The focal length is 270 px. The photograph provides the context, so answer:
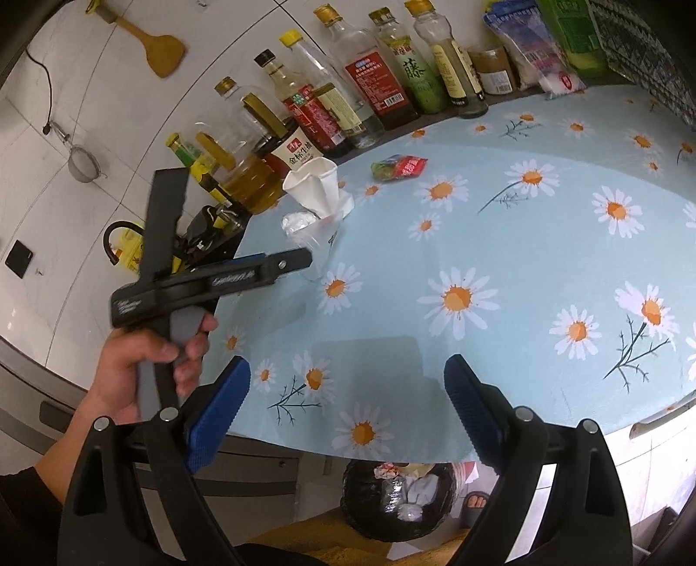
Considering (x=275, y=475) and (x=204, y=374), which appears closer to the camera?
(x=204, y=374)

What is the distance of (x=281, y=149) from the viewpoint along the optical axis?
1.327 feet

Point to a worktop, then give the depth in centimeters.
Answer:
(544,244), 17.5 centimeters

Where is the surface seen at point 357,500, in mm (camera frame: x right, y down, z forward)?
(28, 470, 459)

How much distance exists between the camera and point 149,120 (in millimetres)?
412

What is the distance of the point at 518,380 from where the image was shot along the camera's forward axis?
0.15m

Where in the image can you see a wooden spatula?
(159,46)

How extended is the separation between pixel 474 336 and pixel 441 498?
453mm

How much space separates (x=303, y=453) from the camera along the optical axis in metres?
1.11

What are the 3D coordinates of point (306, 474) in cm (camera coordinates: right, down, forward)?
(-18.4, 89.1, 105.0)

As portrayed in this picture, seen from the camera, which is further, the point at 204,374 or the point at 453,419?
the point at 204,374

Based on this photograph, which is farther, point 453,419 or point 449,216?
point 449,216

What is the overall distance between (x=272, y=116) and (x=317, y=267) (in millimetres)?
274

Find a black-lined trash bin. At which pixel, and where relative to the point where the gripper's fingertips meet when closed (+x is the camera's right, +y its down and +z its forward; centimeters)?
[392, 501], offset (10.5, 43.9, 32.4)

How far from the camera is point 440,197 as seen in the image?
26.7 centimetres

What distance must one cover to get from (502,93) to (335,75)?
0.27 metres

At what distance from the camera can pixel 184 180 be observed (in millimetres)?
156

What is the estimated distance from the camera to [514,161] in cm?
22.8

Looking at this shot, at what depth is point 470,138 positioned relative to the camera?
0.29 m

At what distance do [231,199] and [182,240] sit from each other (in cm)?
29.8

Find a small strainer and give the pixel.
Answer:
(83, 163)
